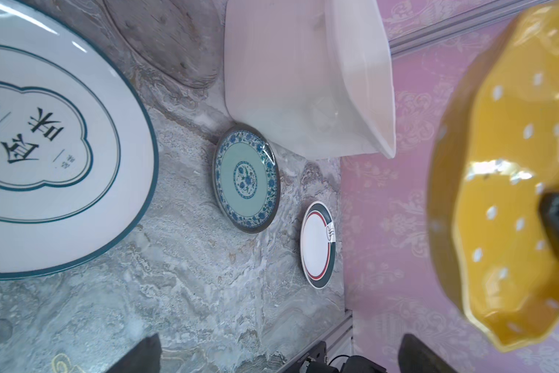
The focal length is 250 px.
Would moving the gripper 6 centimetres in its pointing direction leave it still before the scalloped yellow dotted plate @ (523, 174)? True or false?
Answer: true
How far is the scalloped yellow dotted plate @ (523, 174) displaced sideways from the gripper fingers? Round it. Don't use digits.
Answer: right sixteen centimetres
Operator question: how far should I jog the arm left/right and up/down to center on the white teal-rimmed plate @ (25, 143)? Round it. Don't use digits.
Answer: left eighteen centimetres, up five centimetres
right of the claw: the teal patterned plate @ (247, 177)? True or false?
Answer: false
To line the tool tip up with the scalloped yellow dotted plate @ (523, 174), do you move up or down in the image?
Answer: up
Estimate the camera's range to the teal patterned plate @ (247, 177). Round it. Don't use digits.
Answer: thirty-nine centimetres
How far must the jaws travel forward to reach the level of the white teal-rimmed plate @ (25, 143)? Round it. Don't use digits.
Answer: twelve centimetres
